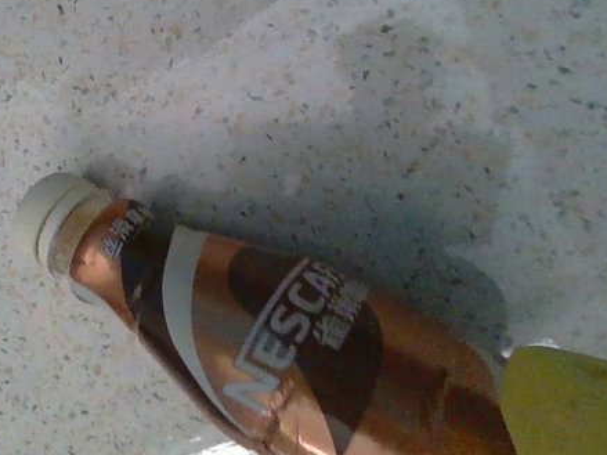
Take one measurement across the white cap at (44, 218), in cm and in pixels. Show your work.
Physical size: about 3.0 cm
Endpoints: (22, 251), (74, 175)
Apparent size = sqrt((74 - 22)^2 + (251 - 175)^2) = 92 px
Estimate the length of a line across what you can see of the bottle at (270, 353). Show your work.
Physical size: about 5.2 cm
Endpoints: (227, 434), (320, 264)
Apparent size = sqrt((320 - 227)^2 + (434 - 264)^2) = 194 px
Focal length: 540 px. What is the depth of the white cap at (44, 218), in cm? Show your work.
Distance = focal length * physical size / apparent size = 540 * 3.0 / 92 = 17.6 cm
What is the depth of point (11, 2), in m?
0.195
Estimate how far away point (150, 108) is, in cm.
18.8
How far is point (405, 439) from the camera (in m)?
0.123
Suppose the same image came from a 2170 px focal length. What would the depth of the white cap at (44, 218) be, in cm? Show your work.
Distance = focal length * physical size / apparent size = 2170 * 3.0 / 92 = 70.8 cm
